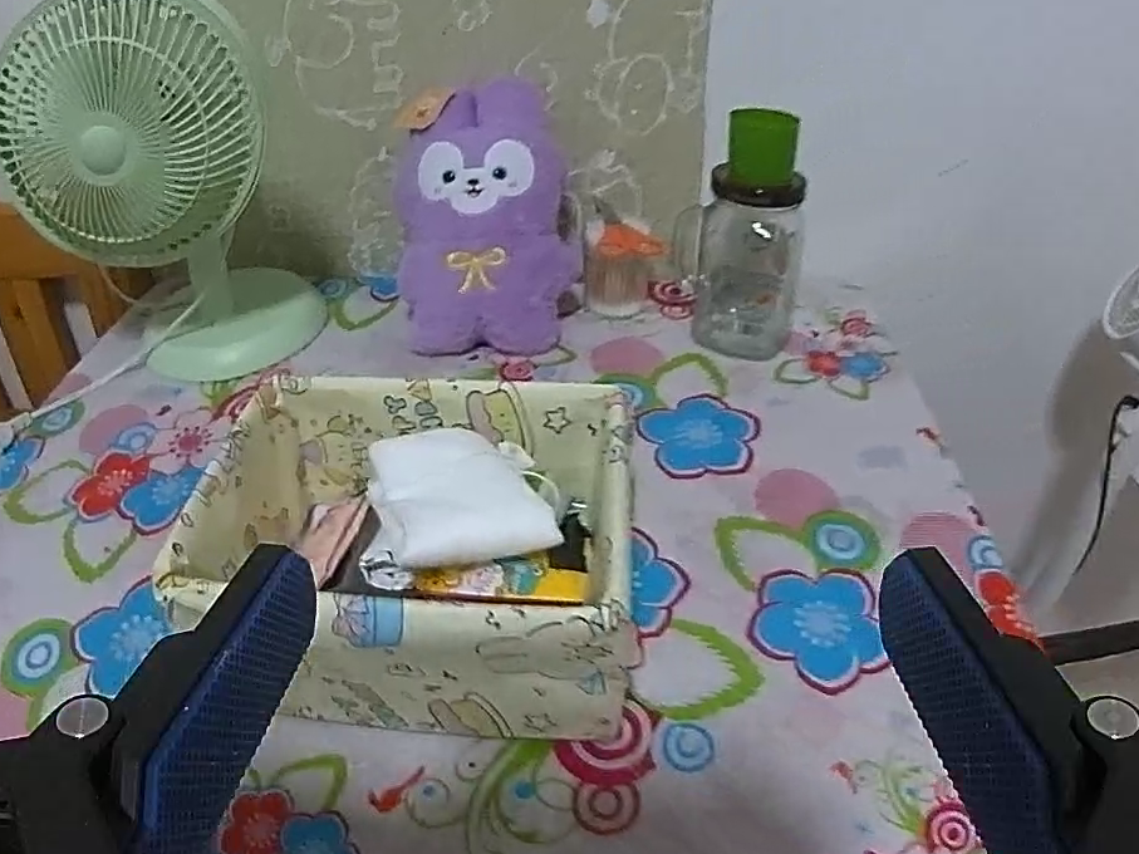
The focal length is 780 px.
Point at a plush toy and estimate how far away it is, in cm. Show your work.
Position in the image: (486, 269)
Edges: (400, 221), (557, 214)
Size in the image = √((557 − 400)² + (221 − 214)²) = 157 px
True size ≈ 12.4 cm
Distance from the camera = focal length × true size ÷ size in the image = 780 × 12.4 ÷ 157 = 61.6 cm
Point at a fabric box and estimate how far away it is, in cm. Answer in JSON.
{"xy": [388, 659], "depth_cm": 28.1}
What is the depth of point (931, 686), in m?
0.093
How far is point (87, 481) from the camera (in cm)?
45.7
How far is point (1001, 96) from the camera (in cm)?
62.4
